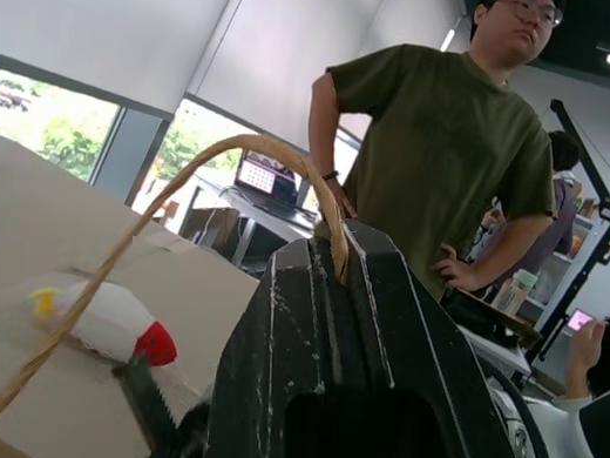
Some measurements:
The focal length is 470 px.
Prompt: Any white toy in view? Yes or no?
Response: yes

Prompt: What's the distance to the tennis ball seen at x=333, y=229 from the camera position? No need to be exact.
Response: not in frame

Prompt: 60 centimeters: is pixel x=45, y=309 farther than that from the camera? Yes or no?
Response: no

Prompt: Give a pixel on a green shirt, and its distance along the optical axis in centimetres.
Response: x=435, y=160, 112 centimeters

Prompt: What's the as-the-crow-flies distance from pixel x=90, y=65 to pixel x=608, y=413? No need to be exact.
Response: 112 centimeters

